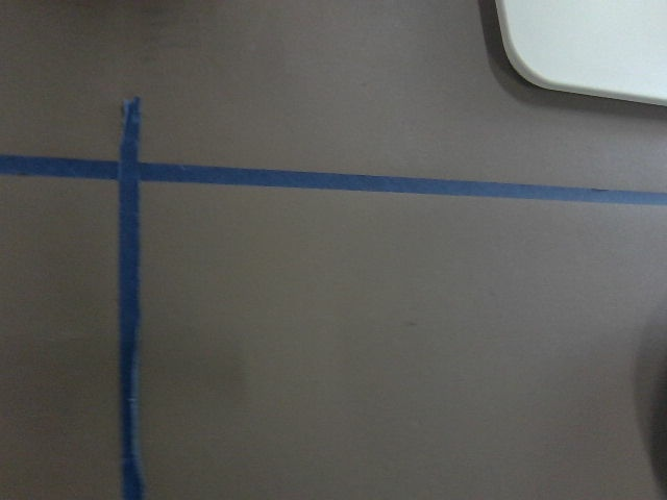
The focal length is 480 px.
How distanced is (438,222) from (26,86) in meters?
0.23

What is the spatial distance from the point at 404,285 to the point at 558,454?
132 millimetres

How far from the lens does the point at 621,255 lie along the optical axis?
330mm

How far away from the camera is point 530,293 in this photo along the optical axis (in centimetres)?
30.0

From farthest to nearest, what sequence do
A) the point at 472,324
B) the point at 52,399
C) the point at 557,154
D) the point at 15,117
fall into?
the point at 557,154 > the point at 472,324 > the point at 15,117 > the point at 52,399

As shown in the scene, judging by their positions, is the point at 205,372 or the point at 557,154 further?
the point at 557,154

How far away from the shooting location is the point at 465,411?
0.27 metres

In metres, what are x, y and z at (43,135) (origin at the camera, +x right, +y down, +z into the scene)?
(-0.142, -0.057, 0.236)

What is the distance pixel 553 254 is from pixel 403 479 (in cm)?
16.9

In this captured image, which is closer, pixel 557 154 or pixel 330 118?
pixel 330 118

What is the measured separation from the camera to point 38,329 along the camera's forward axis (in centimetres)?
21.6

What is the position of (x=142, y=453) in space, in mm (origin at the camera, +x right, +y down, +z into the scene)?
(-86, 90, 217)

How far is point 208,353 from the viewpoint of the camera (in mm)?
235

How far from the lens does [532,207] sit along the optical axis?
31.6 centimetres

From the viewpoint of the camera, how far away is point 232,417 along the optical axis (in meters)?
0.23

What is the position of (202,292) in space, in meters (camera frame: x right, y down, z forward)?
(-0.065, 0.020, 0.242)

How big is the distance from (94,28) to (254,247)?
0.474 feet

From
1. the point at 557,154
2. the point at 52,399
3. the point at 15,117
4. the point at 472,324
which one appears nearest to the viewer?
the point at 52,399

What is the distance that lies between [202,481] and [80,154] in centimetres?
16.8

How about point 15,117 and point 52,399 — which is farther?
point 15,117

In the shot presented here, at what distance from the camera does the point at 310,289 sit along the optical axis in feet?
0.85

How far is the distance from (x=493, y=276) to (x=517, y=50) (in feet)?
0.53

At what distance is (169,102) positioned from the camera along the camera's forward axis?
259mm
